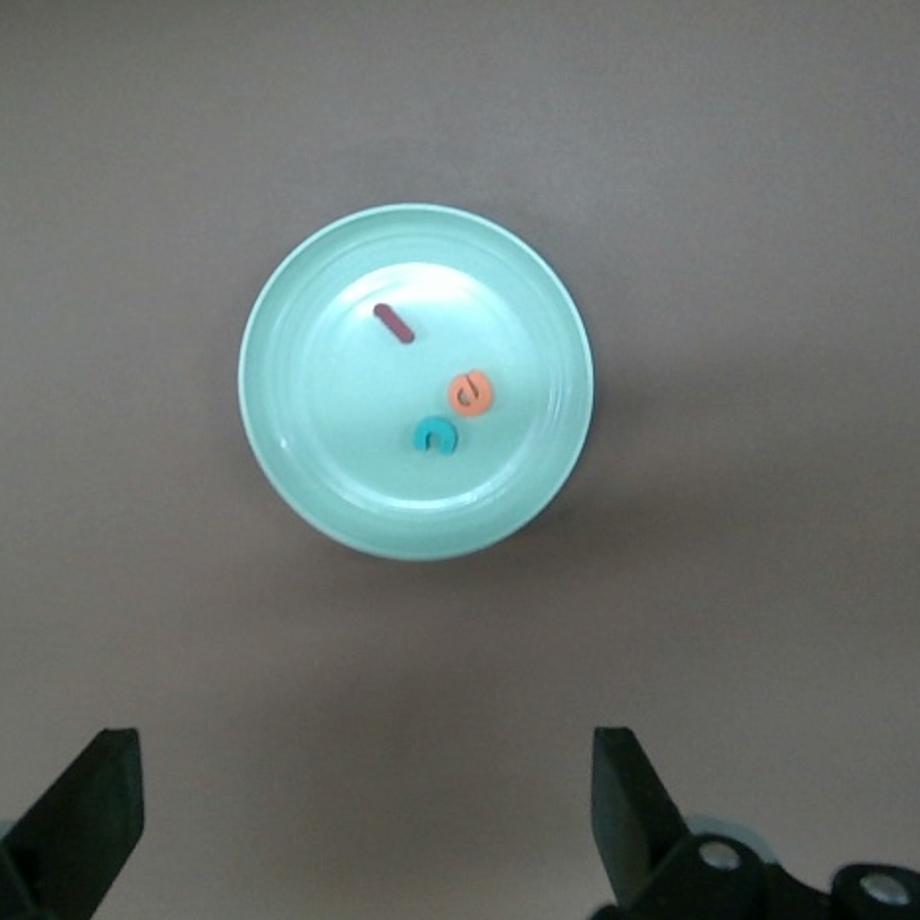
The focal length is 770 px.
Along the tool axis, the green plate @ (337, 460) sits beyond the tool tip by 11.5 inches.
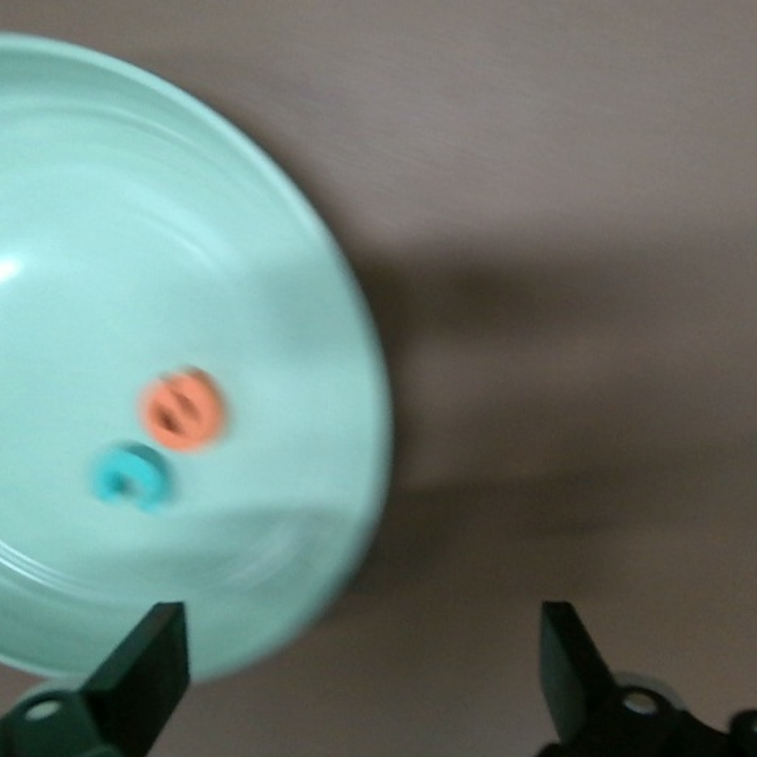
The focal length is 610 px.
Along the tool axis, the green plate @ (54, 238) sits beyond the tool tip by 1.1 inches.
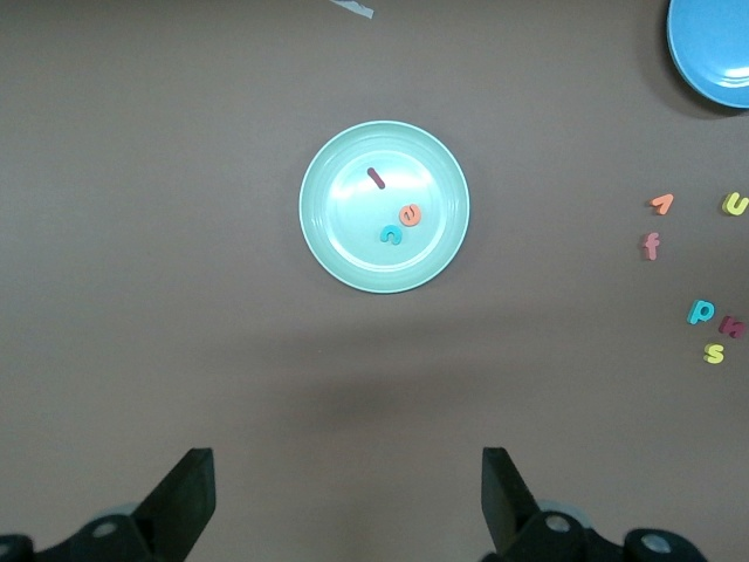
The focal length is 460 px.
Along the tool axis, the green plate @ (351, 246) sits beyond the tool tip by 15.4 inches.
